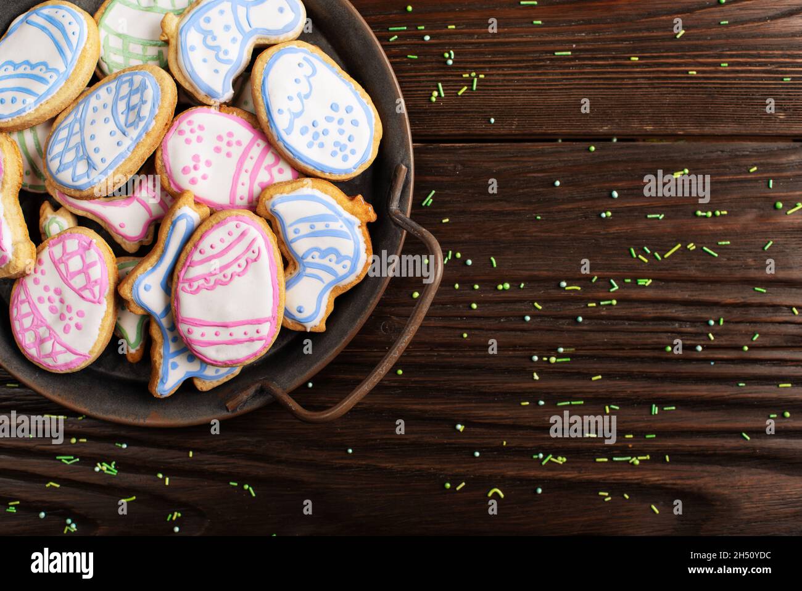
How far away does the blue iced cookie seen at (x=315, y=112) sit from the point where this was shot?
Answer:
The blue iced cookie seen at (x=315, y=112) sits 35.2 centimeters from the camera.
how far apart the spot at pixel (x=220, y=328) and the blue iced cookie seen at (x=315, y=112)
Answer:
distance from the spot at pixel (x=220, y=328) to the blue iced cookie seen at (x=315, y=112) is roughly 10.4 centimeters
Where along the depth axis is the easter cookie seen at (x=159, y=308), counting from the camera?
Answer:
The distance between the lens and the easter cookie seen at (x=159, y=308) is 35.4 centimeters.
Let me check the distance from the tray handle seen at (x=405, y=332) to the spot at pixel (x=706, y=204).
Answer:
A string stretched from the tray handle seen at (x=405, y=332) to the spot at pixel (x=706, y=204) would measure 16.8 centimeters.
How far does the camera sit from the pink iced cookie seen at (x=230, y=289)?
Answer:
From the viewpoint of this photo, the pink iced cookie seen at (x=230, y=289) is 34.8 centimeters away.
